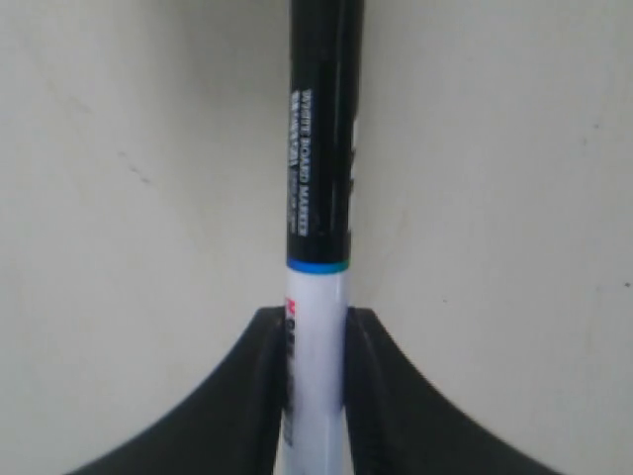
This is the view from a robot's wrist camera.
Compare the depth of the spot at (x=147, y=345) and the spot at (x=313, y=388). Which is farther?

the spot at (x=147, y=345)

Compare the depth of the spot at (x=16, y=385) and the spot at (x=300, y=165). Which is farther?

the spot at (x=16, y=385)

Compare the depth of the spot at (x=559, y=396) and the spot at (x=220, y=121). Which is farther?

the spot at (x=559, y=396)

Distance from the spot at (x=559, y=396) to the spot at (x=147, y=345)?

15.8 centimeters

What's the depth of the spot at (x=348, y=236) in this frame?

10.3 centimeters

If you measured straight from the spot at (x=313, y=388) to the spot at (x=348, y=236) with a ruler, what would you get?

3.4 centimeters

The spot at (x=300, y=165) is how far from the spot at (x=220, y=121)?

5.9 centimeters

